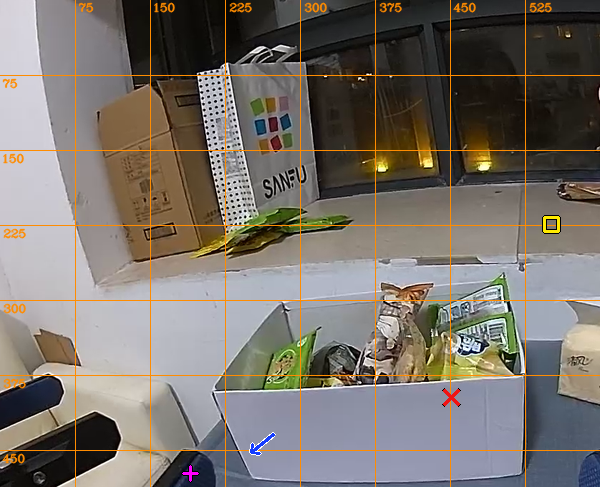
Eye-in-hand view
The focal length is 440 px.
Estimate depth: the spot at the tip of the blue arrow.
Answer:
41 cm
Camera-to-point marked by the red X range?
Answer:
32 cm
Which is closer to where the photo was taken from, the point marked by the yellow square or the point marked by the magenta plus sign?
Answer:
the point marked by the magenta plus sign
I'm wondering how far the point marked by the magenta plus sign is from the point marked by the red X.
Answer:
28 cm
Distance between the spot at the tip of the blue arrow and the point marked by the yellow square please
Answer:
54 cm
